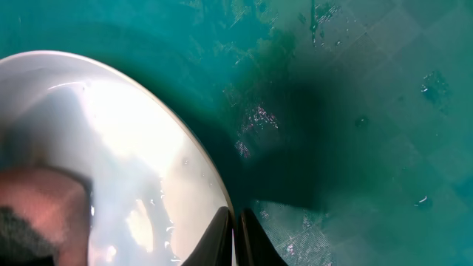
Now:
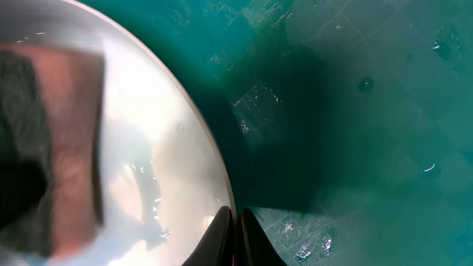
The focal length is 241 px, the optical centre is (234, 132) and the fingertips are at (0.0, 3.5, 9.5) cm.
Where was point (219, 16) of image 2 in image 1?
[227, 56]
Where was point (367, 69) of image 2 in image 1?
[363, 108]
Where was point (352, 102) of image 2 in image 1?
[349, 136]
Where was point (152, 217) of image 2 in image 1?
[163, 245]
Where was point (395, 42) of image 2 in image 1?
[387, 84]
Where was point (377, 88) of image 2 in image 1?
[372, 125]
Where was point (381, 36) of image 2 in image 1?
[375, 79]
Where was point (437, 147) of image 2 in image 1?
[429, 181]
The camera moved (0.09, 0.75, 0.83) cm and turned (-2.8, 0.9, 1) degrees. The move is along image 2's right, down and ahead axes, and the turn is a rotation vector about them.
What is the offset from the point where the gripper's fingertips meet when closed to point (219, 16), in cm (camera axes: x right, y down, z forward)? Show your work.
Match in image 1: (227, 56)
Lens distortion: small
Corrected for the turn = (227, 56) rotated by (2.8, -0.9, -1) degrees = (222, 43)
Parallax in y = 43 - 16 = 27 px
Pixels from centre = 43 - 132 = -89 px
Depth = (focal length * move down - pixels from centre * move ahead) / parallax = (241 * 0.75 - (-89) * 0.83) / 27 = (180.75 - (-73.87)) / 27 = 254.62 / 27 = 9.4 cm
Right of the camera = (x - centre x) * depth / focal length = (219 - 234) * 9.4 / 241 = -0.6 cm
Down from the camera = (y - centre y) * depth / focal length = (16 - 132) * 9.4 / 241 = -4.5 cm
Offset = (right, down, depth) - fingertips = (-0.6, -4.5, 9.4) - (0.0, 3.5, 9.5) = (-0.6, -8.0, -0.1) cm
Between the fingers? no
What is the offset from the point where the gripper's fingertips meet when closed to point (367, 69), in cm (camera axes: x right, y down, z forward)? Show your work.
Match in image 1: (363, 108)
Lens distortion: small
Corrected for the turn = (363, 108) rotated by (2.8, -0.9, -1) degrees = (358, 94)
Parallax in y = 94 - 69 = 25 px
Pixels from centre = 94 - 132 = -38 px
Depth = (focal length * move down - pixels from centre * move ahead) / parallax = (241 * 0.75 - (-38) * 0.83) / 25 = (180.75 - (-31.54)) / 25 = 212.29 / 25 = 8.5 cm
Right of the camera = (x - centre x) * depth / focal length = (367 - 234) * 8.5 / 241 = 4.7 cm
Down from the camera = (y - centre y) * depth / focal length = (69 - 132) * 8.5 / 241 = -2.2 cm
Offset = (right, down, depth) - fingertips = (4.7, -2.2, 8.5) - (0.0, 3.5, 9.5) = (4.7, -5.7, -1.0) cm
Between the fingers? no
